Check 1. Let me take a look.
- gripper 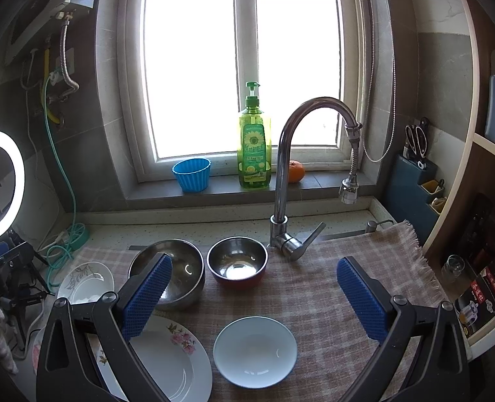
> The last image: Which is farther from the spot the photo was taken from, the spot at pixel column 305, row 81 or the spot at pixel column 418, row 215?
the spot at pixel column 305, row 81
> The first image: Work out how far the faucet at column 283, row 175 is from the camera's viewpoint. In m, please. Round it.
0.35m
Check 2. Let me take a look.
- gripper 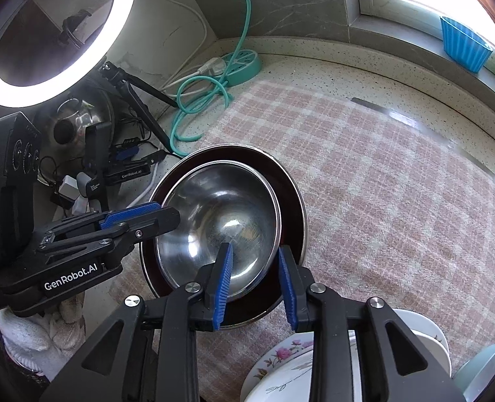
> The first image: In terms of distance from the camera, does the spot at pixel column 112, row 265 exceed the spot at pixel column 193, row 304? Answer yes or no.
yes
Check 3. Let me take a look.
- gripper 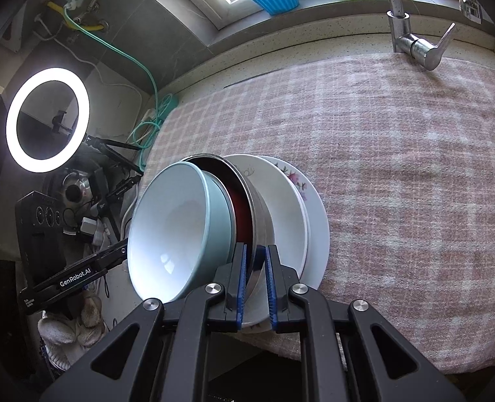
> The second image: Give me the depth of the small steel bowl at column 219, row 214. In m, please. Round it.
0.17m
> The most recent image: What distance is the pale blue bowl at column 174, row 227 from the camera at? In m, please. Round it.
0.17m
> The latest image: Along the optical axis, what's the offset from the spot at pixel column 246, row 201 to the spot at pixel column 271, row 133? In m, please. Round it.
0.13m
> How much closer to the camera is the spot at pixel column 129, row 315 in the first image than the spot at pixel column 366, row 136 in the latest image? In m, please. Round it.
0.12m
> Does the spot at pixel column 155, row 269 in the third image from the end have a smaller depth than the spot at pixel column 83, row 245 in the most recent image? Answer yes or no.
yes
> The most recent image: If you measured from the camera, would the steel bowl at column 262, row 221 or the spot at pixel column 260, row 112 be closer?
the steel bowl at column 262, row 221
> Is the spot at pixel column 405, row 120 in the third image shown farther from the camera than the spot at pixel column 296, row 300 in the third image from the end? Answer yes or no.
no
